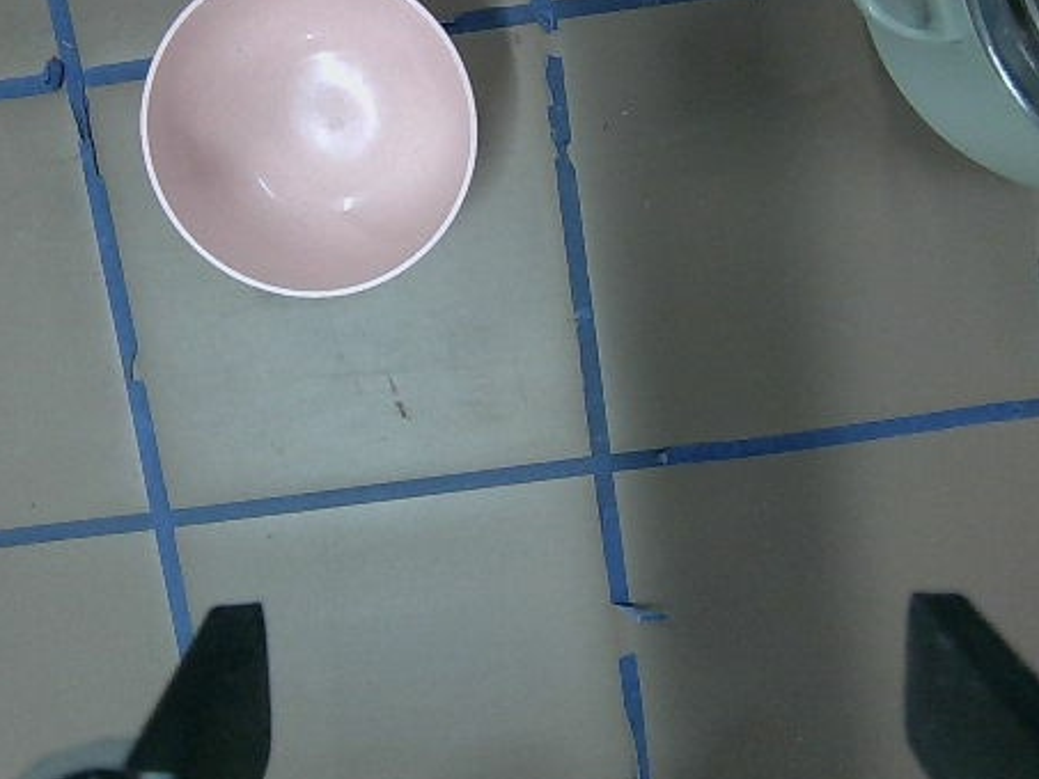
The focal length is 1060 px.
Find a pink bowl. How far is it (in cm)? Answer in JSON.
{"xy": [308, 124], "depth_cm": 52.7}
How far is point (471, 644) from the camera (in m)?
0.581
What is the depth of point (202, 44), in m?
0.483
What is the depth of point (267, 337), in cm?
55.3
